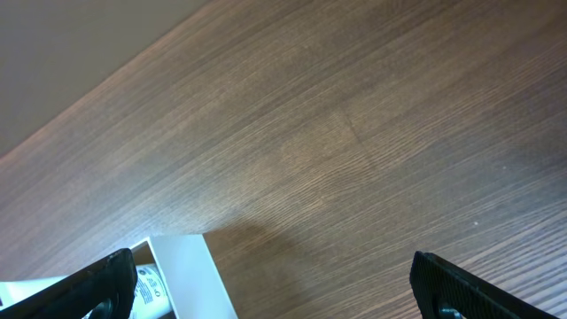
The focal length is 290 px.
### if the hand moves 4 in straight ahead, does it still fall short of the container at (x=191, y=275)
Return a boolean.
True

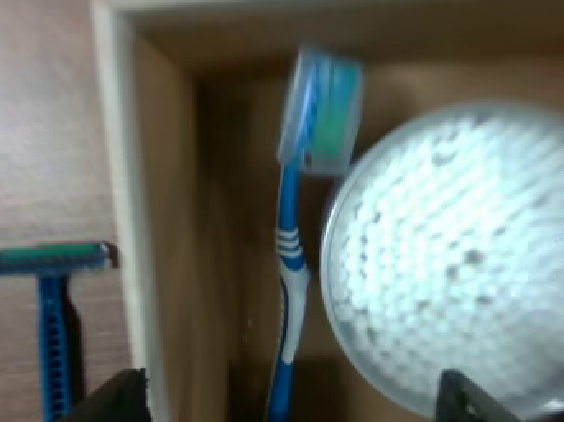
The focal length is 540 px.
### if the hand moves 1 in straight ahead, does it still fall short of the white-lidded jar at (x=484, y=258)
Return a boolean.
True

